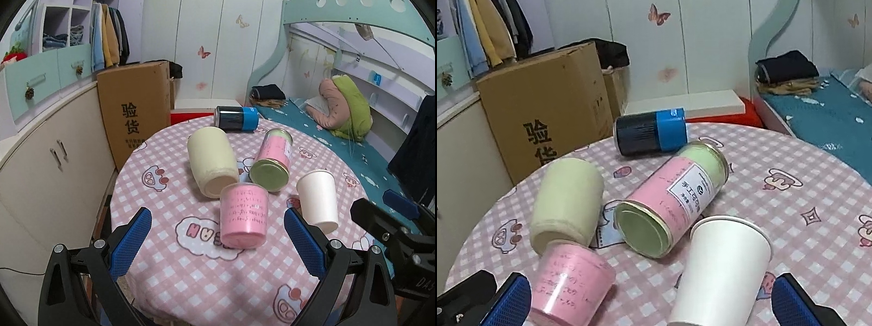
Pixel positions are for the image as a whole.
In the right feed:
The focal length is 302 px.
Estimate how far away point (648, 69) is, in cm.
164.1
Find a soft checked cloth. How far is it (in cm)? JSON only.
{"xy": [820, 255], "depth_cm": 25.8}
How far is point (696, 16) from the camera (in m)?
1.449
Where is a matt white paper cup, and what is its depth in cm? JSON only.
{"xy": [720, 282], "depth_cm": 19.8}
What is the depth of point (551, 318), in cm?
20.2
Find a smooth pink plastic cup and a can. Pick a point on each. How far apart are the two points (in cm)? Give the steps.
Smooth pink plastic cup: pixel (571, 294), depth ≈ 21.6 cm
Can: pixel (672, 206), depth ≈ 27.5 cm
Gap across the image ≈ 10.3 cm
Depth gap = 27.5 - 21.6 = 5.9 cm
Total distance = √(gap across the image² + depth gap²) = √(10.3² + 5.9²) = 11.9 cm
